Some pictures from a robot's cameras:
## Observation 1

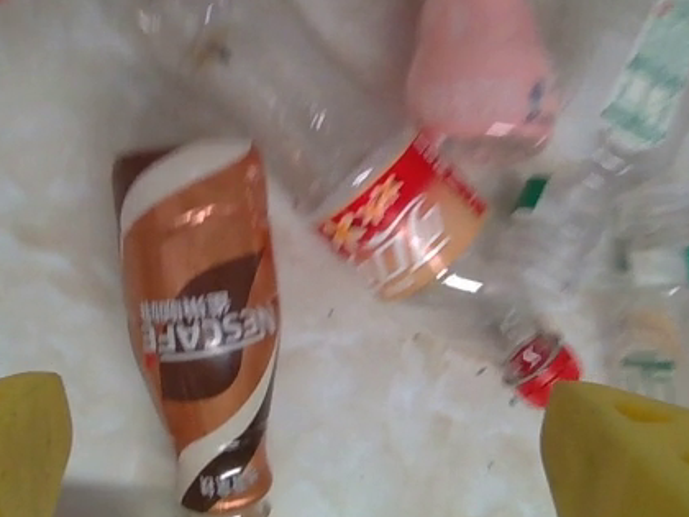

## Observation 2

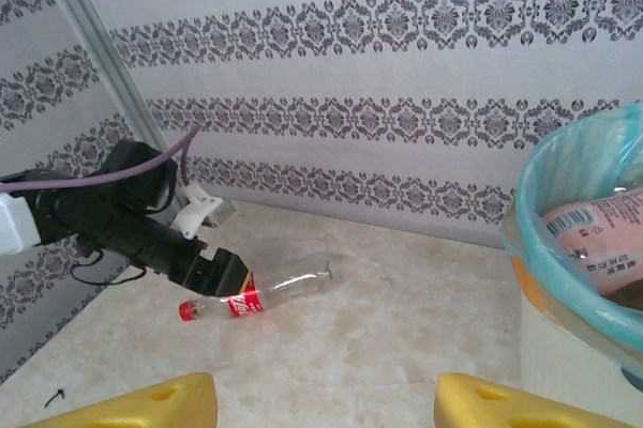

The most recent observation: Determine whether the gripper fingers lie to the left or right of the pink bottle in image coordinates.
Left
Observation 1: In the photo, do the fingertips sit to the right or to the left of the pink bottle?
Left
